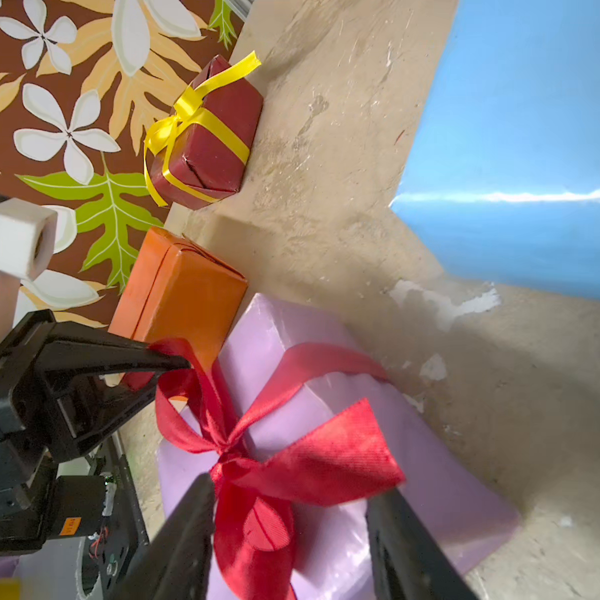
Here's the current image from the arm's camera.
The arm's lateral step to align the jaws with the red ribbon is 0.5 inches to the right.
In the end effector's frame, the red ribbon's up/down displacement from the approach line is 0.3 inches up.
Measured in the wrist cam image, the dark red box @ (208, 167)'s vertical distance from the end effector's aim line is 1.6 inches up.
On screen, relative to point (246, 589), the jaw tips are higher.
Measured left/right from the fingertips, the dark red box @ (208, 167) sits 3.8 inches to the left.
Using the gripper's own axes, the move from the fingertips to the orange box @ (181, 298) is 3.9 inches to the left, 2.0 inches down and 8.4 inches forward.
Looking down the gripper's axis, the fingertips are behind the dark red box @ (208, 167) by 13.9 inches.
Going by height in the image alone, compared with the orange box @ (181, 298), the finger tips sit lower.
